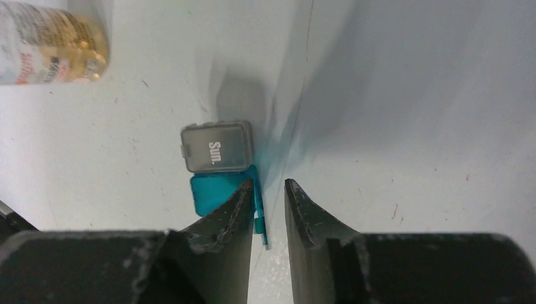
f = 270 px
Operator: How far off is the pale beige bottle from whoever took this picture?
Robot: 17.3 centimeters.
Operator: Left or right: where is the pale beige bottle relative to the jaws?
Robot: Left.
